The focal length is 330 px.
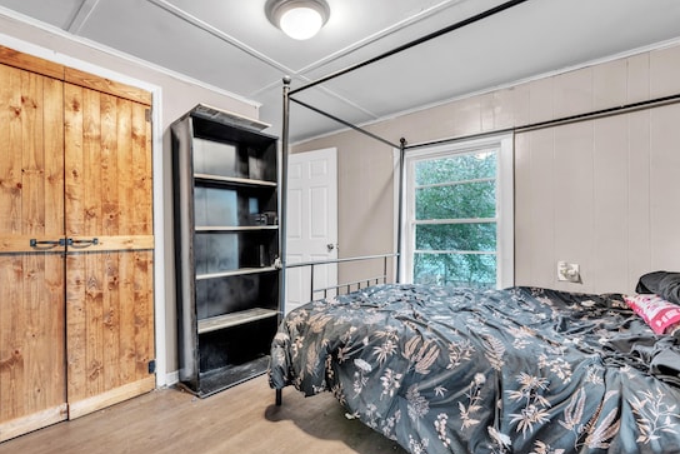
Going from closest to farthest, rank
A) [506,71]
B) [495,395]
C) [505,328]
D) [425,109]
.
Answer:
1. [495,395]
2. [505,328]
3. [506,71]
4. [425,109]

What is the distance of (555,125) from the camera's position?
263cm

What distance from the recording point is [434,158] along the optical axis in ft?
10.9

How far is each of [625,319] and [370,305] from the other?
129 centimetres

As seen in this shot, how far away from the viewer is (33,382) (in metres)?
1.82

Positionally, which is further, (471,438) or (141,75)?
(141,75)

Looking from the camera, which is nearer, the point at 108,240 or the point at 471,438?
the point at 471,438

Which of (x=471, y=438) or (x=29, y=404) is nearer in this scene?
(x=471, y=438)

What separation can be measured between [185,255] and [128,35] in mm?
1464

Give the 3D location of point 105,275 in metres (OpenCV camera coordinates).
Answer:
(-1.55, 0.32, 2.13)

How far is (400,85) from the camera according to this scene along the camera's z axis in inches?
112

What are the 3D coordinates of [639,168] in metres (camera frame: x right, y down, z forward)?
(2.03, -0.40, 2.33)

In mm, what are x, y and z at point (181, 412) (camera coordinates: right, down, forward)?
(-1007, 1177, 2039)

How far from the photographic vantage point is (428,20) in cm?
199

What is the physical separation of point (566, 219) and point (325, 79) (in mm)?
2083

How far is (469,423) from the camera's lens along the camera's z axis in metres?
1.27

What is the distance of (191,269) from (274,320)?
985mm

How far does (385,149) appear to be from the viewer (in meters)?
3.56

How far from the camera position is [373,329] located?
1620mm

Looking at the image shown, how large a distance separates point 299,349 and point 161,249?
135 cm

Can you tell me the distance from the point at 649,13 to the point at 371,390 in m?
2.59

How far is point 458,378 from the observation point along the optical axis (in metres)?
1.33

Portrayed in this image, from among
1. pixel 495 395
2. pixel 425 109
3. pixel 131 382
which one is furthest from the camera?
pixel 425 109
